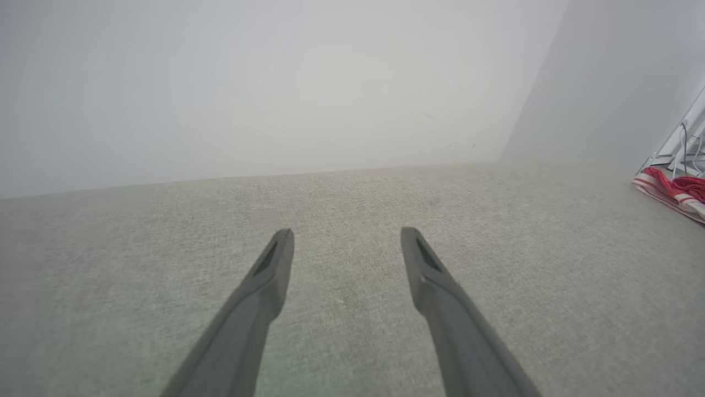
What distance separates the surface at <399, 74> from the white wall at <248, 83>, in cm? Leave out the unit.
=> 23.8
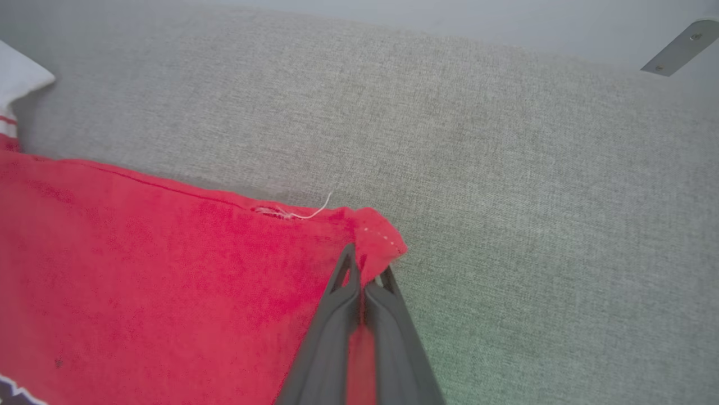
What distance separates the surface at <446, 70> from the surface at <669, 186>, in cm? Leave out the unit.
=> 14.0
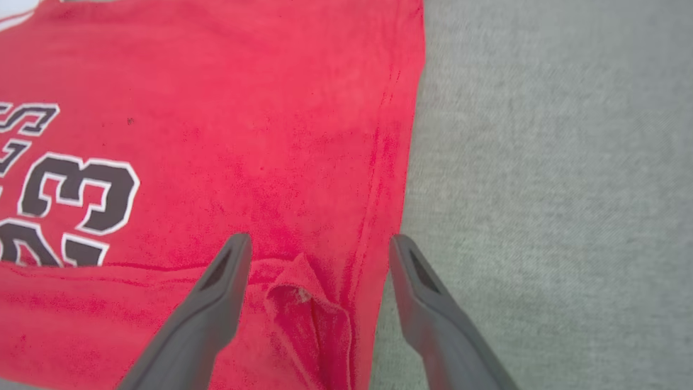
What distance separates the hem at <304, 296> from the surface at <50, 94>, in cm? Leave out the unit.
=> 22.7
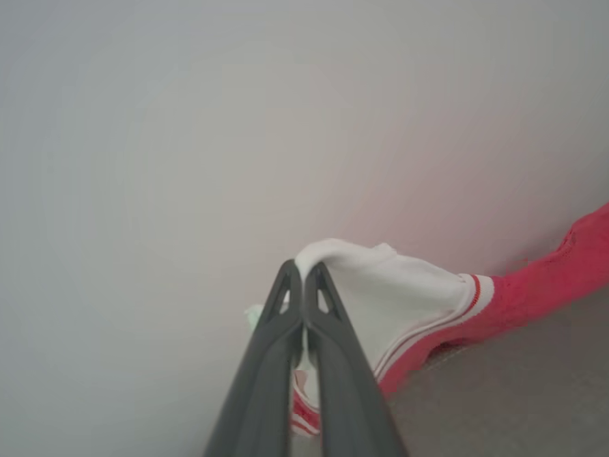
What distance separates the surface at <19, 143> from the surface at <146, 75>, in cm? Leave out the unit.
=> 11.0
